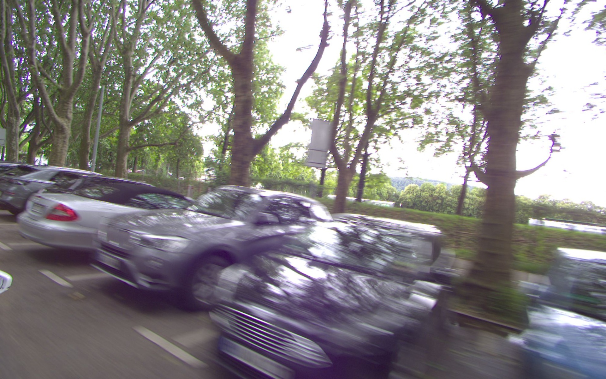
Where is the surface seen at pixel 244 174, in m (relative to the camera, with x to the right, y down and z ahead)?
(-1.79, -0.67, 9.35)

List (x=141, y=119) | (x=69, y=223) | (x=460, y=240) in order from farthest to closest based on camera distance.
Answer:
(x=141, y=119) > (x=460, y=240) > (x=69, y=223)

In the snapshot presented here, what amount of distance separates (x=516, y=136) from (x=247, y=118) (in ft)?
22.3

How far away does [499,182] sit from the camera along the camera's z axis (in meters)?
5.87

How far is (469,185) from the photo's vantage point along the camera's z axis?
2321 centimetres

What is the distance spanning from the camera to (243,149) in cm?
934

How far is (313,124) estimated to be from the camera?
27.1ft

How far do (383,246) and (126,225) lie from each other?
3725 millimetres

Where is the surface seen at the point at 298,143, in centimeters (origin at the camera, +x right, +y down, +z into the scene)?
(-61, -514, 3071)

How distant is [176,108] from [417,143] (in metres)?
24.7

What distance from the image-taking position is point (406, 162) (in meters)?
25.2

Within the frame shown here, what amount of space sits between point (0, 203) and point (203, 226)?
296 inches

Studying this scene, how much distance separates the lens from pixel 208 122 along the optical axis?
35.7 metres

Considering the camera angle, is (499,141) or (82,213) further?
(499,141)

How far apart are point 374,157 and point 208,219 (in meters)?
26.2

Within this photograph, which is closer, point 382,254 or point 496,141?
point 382,254

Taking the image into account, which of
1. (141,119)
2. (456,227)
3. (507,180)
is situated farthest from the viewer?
(141,119)

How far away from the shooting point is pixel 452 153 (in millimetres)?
22961

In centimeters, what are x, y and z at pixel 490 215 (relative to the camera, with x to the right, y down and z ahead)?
(353, 32, 592)

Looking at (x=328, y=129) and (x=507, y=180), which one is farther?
(x=328, y=129)

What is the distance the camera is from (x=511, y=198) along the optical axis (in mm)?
5799

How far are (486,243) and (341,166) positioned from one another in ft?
32.8

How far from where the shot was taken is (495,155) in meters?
5.93
